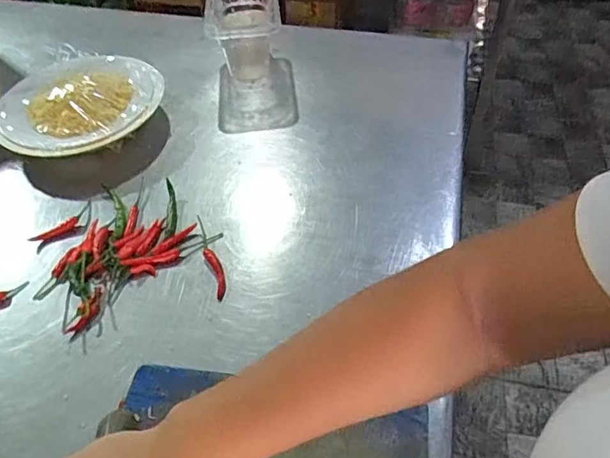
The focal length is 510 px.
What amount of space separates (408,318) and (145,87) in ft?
1.830

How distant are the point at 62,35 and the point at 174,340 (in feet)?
2.269

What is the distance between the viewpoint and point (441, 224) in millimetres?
577

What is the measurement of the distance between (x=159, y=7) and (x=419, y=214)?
5.183 feet

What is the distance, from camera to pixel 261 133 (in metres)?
0.700

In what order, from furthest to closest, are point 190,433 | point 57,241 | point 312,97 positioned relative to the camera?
point 312,97 > point 57,241 > point 190,433

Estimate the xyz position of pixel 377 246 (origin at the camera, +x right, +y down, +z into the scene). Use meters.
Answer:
(0.079, 0.018, 0.555)

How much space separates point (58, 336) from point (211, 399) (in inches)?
9.87

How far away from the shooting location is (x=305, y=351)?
1.030 feet

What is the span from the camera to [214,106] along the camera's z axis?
0.730 metres

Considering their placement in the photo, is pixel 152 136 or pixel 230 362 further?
pixel 152 136

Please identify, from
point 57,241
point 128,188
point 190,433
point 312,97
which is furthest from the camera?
point 312,97

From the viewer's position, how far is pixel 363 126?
0.698 metres

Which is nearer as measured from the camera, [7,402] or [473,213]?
[7,402]

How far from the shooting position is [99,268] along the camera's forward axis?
0.538m

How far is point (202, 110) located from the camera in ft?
2.404

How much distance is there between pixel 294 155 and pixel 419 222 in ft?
0.597

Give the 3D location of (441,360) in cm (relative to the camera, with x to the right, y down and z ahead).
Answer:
(8.2, 7.9, 31.1)

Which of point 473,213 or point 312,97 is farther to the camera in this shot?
point 473,213

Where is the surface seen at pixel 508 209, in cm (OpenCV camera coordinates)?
(75.3, -7.2, 189.0)

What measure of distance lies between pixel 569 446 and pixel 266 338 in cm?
31.0

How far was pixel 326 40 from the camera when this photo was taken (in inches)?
34.15

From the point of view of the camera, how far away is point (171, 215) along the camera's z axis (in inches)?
22.81
